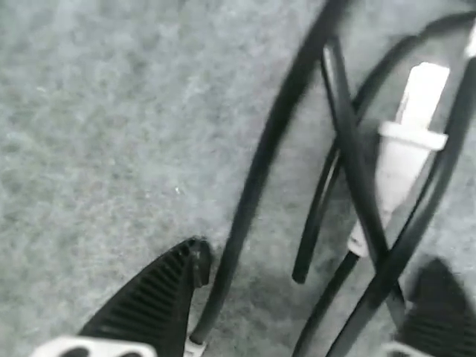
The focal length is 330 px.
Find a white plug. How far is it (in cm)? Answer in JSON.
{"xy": [407, 144], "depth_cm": 9.9}
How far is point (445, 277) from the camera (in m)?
0.099
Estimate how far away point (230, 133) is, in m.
0.095
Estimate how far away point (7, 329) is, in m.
0.115
